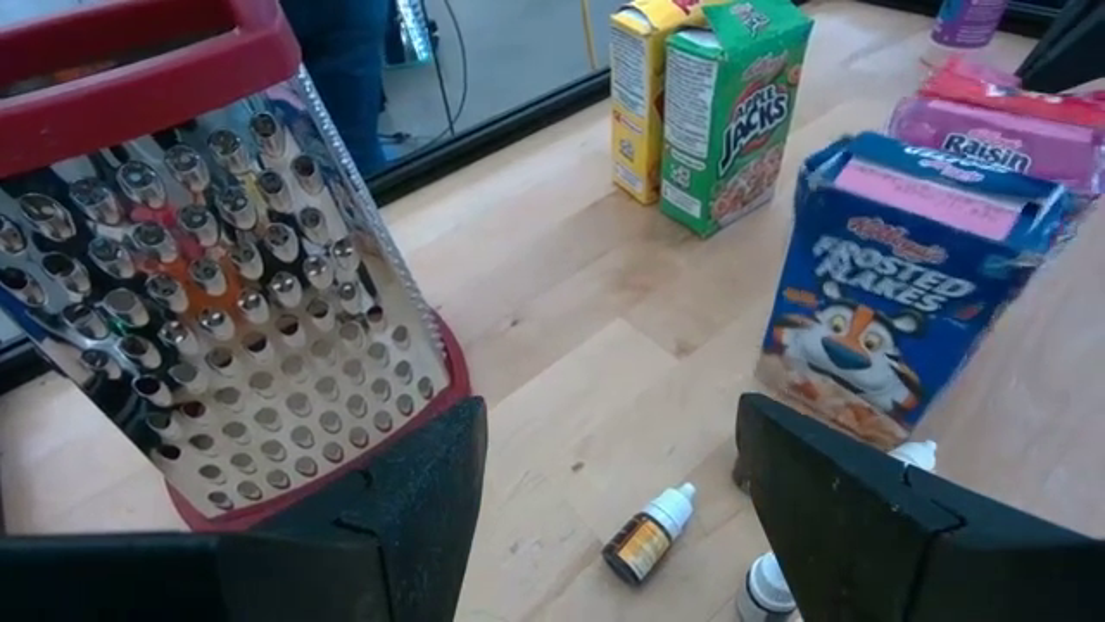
Prompt: If you stood beside the camera facing the same way as the lens, which side is the grater on, right or left? Answer in JSON.
Response: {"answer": "left"}

Prompt: If you swept your eyes up from the bottom edge of the picture, which of the grater or the small bottle near (634, 550) would you come to first? Answer in JSON.
Response: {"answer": "the small bottle"}

Prompt: Reading the picture downward from its upper edge, which comes last, the small bottle near (634, 550) or the grater? Answer in JSON.
Response: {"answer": "the small bottle"}

Prompt: For the small bottle near (634, 550) to have a larger x coordinate than the grater, which way must the x-axis increase across the image: right or left? Answer in JSON.
Response: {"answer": "right"}

